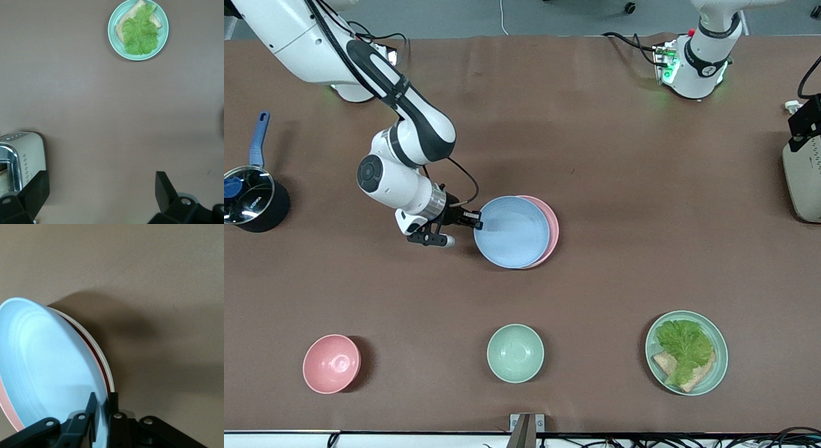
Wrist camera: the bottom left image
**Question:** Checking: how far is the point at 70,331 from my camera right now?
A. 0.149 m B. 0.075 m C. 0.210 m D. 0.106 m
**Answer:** A. 0.149 m

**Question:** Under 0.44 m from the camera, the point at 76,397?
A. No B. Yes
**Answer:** B. Yes

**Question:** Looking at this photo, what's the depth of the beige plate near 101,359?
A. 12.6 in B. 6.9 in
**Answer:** B. 6.9 in

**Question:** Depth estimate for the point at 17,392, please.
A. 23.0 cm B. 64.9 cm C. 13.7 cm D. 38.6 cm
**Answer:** A. 23.0 cm

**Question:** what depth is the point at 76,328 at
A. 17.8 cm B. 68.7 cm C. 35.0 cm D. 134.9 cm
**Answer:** A. 17.8 cm

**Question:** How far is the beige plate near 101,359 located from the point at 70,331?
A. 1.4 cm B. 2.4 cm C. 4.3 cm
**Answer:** C. 4.3 cm

